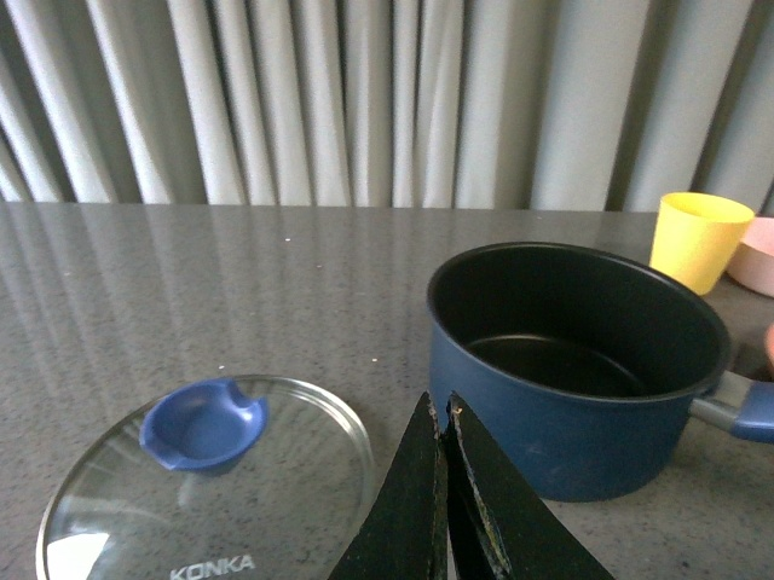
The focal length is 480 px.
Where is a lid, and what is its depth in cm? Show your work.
Pixel: (281, 514)
Edge pixels: (67, 477), (374, 477)
Size in the image = 374 − 67 = 307 px
Actual size ≈ 17.2 cm
Depth = focal length × actual size / size in the image = 480 × 17.2 / 307 = 26.9 cm
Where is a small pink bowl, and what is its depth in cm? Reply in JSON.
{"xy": [751, 266], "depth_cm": 47.1}
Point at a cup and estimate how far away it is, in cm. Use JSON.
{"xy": [699, 226], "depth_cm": 42.2}
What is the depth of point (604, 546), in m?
0.245
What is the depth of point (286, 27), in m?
0.544
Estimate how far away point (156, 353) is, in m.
0.379
